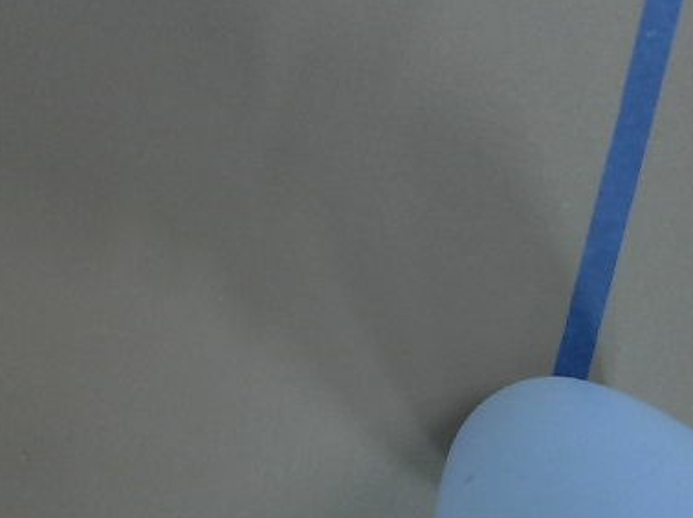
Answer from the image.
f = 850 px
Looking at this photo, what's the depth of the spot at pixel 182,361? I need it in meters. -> Around 0.231 meters.
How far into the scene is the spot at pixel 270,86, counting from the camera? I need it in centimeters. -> 21.8 centimeters.
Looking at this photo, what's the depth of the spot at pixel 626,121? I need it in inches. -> 8.7 inches from the camera.
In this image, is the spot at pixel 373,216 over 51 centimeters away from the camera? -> no
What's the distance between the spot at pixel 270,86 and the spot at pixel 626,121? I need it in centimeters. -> 9.4 centimeters or so.
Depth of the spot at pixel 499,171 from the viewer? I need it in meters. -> 0.224 meters from the camera.
